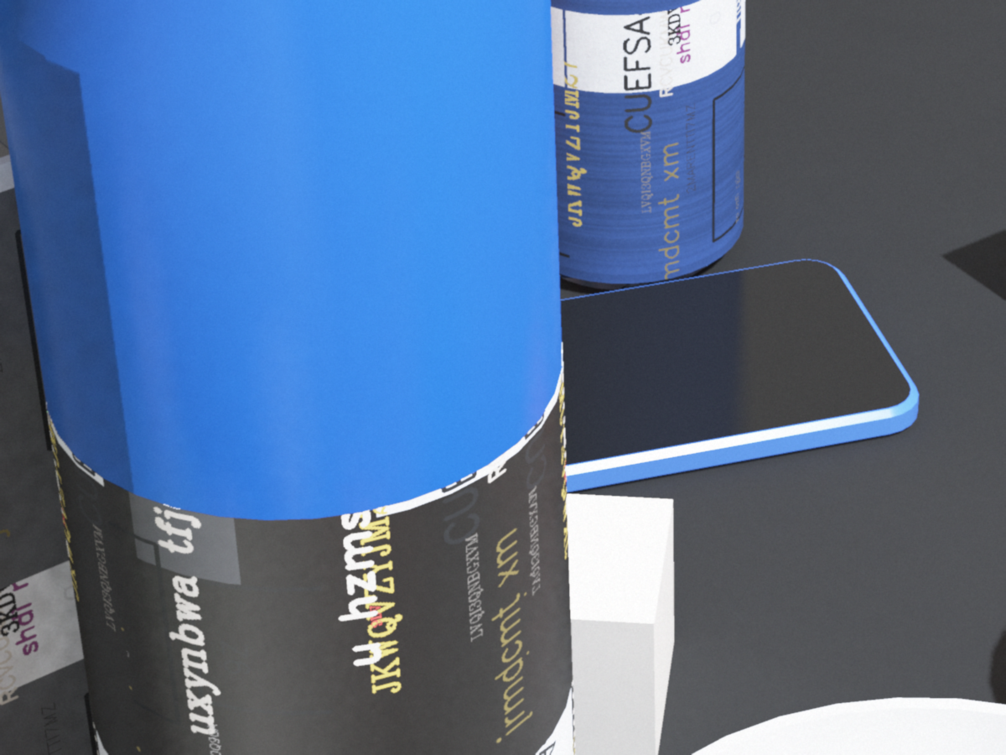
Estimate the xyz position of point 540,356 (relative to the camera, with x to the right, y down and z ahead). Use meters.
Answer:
(0.006, -0.003, 0.503)

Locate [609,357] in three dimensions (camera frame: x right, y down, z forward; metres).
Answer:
(0.027, -0.005, 0.783)

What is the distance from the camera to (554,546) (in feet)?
1.734

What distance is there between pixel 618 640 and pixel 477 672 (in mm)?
133

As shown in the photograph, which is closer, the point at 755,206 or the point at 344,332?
the point at 344,332

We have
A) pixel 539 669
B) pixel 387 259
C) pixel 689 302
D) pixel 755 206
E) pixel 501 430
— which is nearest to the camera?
pixel 387 259

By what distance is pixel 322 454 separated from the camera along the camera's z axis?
18.95 inches

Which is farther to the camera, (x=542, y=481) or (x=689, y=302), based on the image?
(x=689, y=302)

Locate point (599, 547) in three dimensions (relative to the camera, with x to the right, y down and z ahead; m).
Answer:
(0.021, 0.037, 0.666)

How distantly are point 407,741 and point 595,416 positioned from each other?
0.828 feet

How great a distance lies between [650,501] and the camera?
0.679 meters

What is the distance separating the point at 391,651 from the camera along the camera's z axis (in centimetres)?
50.6

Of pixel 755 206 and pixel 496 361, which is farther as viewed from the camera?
pixel 755 206

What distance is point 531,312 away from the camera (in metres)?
0.495

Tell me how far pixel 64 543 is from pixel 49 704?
35 mm

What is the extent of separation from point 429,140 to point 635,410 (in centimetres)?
31.2

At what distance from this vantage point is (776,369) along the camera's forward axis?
2.547 feet

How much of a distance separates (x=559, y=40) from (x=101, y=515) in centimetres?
30.6

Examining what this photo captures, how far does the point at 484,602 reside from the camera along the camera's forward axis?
512 mm

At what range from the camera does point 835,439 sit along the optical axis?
2.493ft

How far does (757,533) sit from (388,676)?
239 mm

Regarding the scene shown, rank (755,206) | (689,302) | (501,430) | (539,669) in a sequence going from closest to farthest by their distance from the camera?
(501,430)
(539,669)
(689,302)
(755,206)

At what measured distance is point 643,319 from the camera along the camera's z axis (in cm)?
79.7
